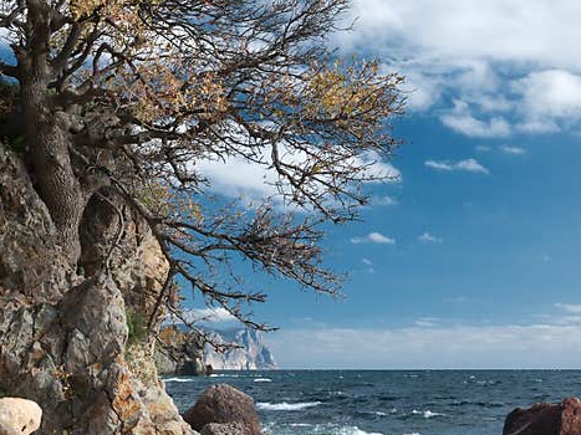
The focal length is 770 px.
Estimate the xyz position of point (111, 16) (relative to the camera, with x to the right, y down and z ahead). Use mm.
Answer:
(-2759, -3099, 11489)

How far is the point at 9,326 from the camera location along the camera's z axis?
31.6 ft

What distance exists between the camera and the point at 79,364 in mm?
9417

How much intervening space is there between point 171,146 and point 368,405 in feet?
174

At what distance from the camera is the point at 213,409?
29396mm

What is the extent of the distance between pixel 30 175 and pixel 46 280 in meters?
2.23

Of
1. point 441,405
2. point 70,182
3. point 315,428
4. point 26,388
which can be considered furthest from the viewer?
point 441,405

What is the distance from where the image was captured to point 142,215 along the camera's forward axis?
14.2m

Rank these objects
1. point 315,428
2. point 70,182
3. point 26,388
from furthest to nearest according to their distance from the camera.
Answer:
point 315,428
point 70,182
point 26,388

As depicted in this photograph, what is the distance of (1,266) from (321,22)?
726 cm

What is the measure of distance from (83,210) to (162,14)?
3935 millimetres

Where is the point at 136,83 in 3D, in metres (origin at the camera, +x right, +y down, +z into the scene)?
(-2.45, -2.12, 11.91)

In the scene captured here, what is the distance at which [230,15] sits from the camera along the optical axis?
13267 millimetres

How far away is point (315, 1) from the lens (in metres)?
14.1

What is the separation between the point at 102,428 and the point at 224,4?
7.44 m

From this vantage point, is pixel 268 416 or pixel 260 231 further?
pixel 268 416

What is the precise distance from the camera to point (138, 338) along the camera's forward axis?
13921 mm

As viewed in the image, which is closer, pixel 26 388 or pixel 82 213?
pixel 26 388

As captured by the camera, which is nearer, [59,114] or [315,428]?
[59,114]

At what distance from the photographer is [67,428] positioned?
911 centimetres

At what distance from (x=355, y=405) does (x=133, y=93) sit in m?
55.5

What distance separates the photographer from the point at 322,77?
1319 cm

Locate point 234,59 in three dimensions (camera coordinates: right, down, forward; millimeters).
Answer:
(-980, -2755, 13190)
